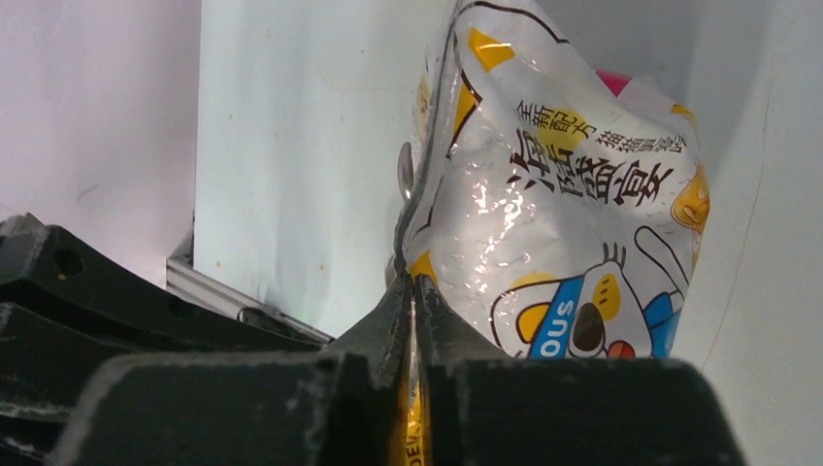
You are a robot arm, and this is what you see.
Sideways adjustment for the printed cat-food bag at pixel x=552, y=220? 2.1in right
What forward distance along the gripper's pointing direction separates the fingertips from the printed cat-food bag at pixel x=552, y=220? 1.0in
